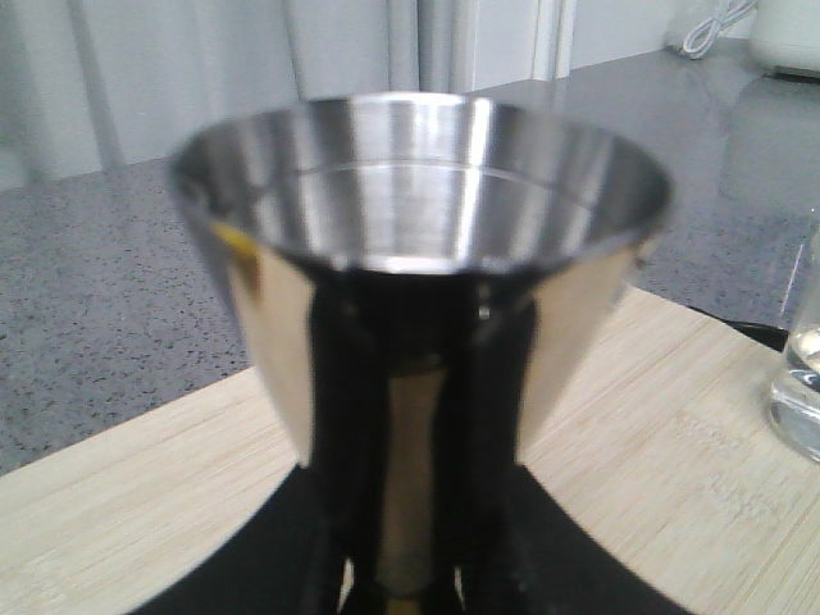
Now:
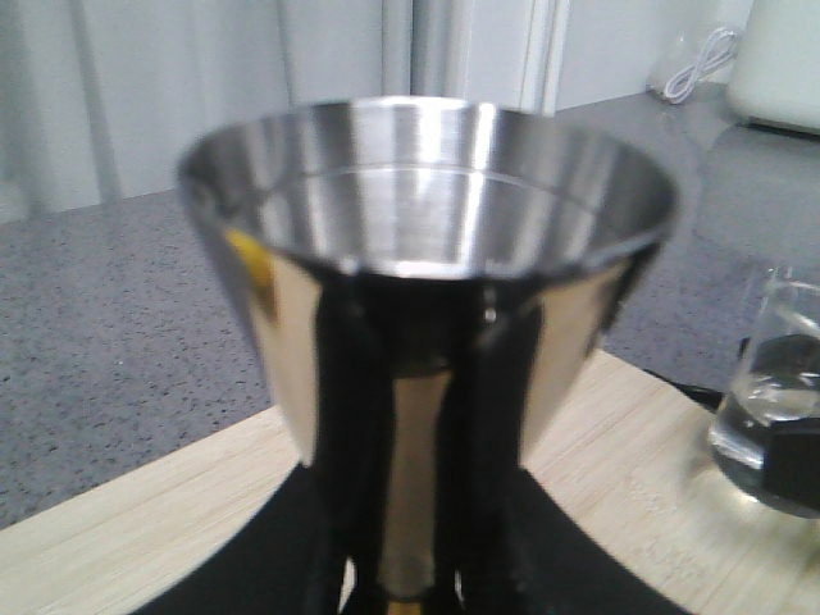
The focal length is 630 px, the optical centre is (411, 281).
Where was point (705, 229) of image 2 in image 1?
[738, 175]
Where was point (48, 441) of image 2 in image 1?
[45, 396]
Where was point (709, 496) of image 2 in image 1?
[773, 432]
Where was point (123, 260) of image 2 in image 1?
[125, 222]
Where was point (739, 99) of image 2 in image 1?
[764, 49]
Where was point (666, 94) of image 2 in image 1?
[686, 49]
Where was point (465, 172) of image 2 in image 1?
moved
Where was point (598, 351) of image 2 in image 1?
[636, 290]
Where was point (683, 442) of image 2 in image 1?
[738, 377]
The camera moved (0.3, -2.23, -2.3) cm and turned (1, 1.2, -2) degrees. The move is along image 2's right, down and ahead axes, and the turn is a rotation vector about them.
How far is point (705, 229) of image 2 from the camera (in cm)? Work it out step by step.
Same point in image 1: (738, 175)
Lens distortion: small
With the camera's turn undone = (738, 175) rotated by (-1, -1.2, 2) degrees = (724, 198)
Disparity in y = 198 - 229 = -31 px
Pixels from centre = 198 - 281 = -83 px
Depth = (focal length · move down - pixels from centre · move ahead) / disparity = (630 · (-2.23) - (-83) · (-2.3)) / (-31) = (-1404.9 - 190.9) / (-31) = -1595.8 / (-31) = 51.5 cm
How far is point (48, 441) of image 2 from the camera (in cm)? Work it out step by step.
Same point in image 1: (45, 396)
Lens distortion: small
With the camera's turn undone = (45, 396) rotated by (-1, -1.2, 2) degrees = (22, 396)
Disparity in y = 396 - 441 = -45 px
Pixels from centre = 396 - 281 = 115 px
Depth = (focal length · move down - pixels from centre · move ahead) / disparity = (630 · (-2.23) - 115 · (-2.3)) / (-45) = (-1404.9 - (-264.5)) / (-45) = -1140.4 / (-45) = 25.3 cm
